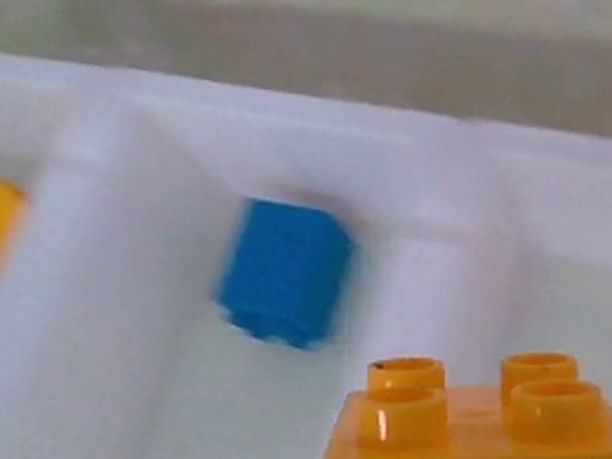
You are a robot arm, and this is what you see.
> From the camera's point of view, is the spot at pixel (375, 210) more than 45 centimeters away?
No.
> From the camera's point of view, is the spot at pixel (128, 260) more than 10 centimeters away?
Yes.
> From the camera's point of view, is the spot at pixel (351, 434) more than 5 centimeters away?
Yes.
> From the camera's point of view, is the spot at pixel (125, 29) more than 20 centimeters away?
Yes.
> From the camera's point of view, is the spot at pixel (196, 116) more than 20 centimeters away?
Yes.
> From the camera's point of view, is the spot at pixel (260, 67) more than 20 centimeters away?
Yes.
